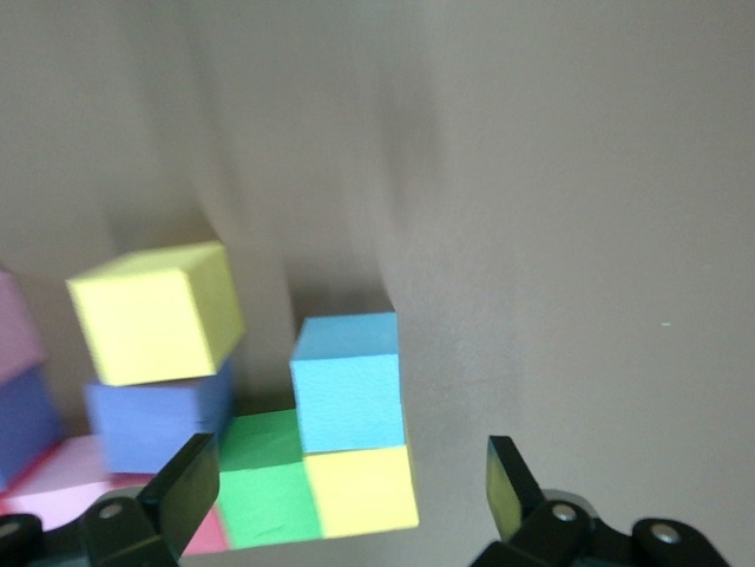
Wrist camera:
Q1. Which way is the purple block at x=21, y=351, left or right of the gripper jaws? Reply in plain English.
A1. That's left.

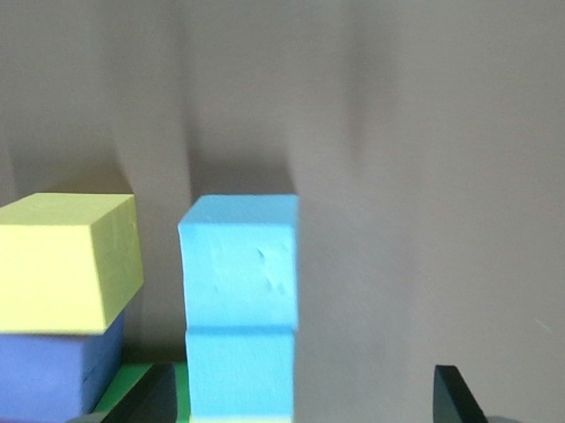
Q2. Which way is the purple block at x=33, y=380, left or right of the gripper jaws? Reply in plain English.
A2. That's left.

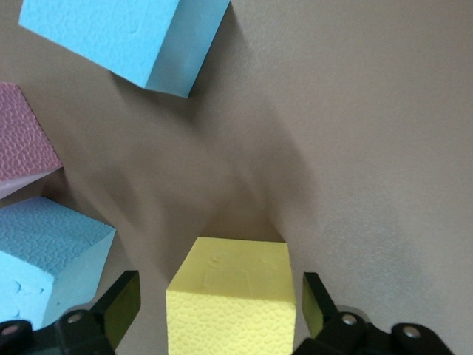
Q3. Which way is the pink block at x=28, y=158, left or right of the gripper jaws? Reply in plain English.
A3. That's left.

